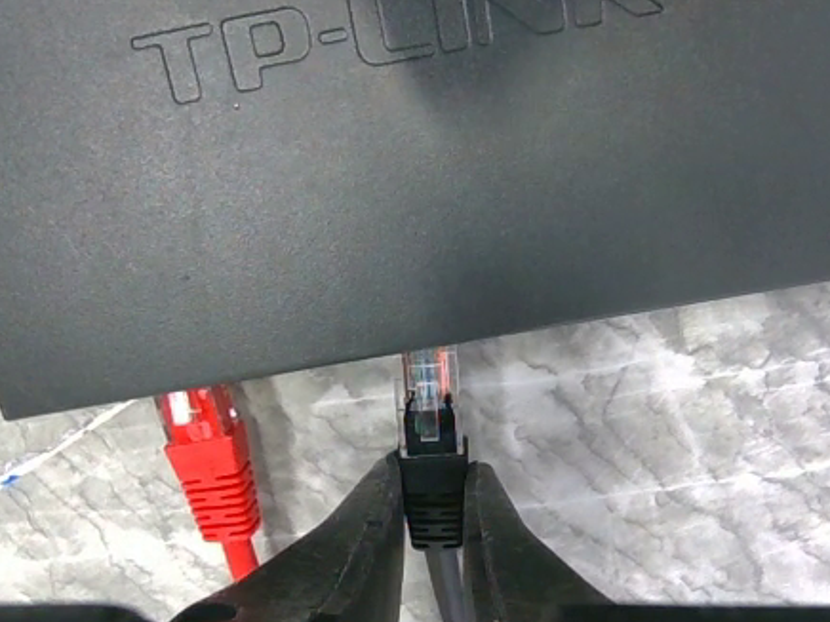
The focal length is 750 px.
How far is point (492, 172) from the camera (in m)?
0.12
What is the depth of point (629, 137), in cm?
11.4
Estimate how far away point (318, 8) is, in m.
0.11
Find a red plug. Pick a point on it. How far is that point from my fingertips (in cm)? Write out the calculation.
Where the fingertips would meet: pixel (433, 481), depth ≈ 14.9 cm
Red plug: pixel (206, 434), depth ≈ 13.9 cm
Forward = object depth - fingertip depth = 13.9 - 14.9 = -1.0 cm
Right of the fingertips ≈ -4.2 cm
Down from the fingertips ≈ -1.0 cm
Straight-line distance = √(forward² + right² + down²) = √((-1.0)² + (-4.2)² + (-1.0)²) = 4.4 cm
